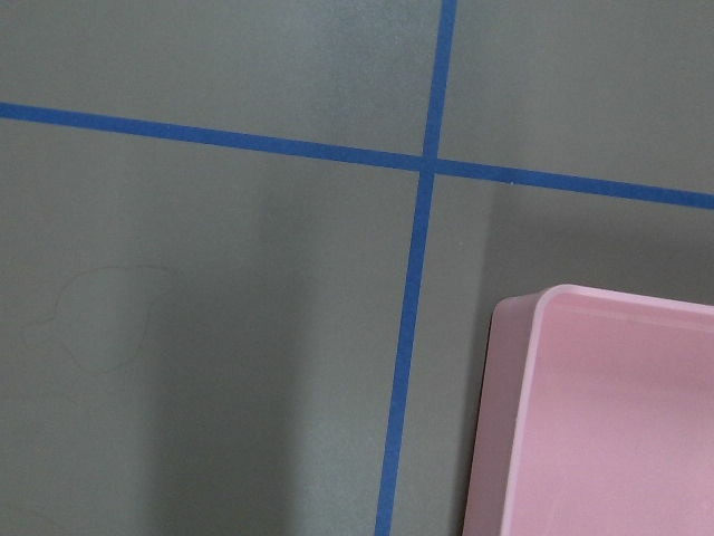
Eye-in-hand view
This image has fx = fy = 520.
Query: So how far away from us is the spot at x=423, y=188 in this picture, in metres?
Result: approx. 0.342 m
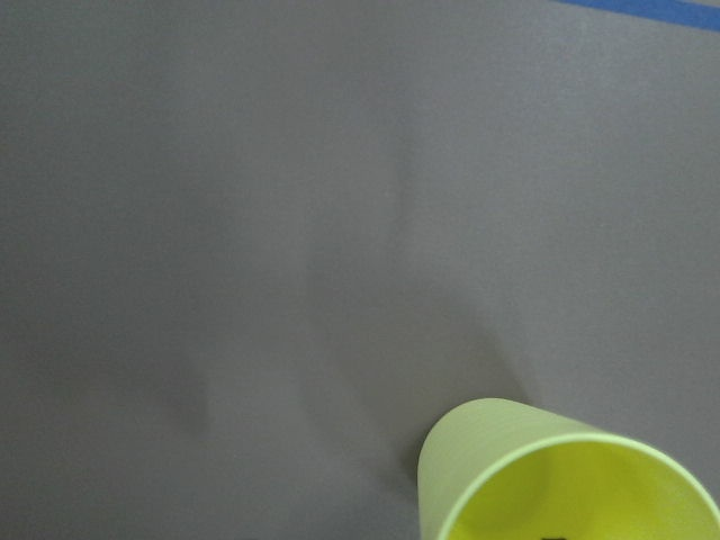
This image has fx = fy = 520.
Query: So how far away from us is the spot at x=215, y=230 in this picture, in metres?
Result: approx. 0.197 m
